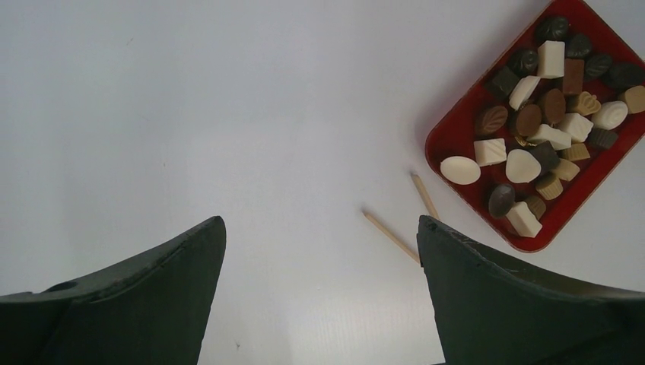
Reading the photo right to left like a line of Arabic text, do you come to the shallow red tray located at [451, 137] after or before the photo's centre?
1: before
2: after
1
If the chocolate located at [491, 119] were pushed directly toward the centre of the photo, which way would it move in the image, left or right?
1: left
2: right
1
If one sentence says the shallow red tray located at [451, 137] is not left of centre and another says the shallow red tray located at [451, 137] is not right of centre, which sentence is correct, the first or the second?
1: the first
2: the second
1
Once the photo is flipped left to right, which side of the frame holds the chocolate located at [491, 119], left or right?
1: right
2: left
2
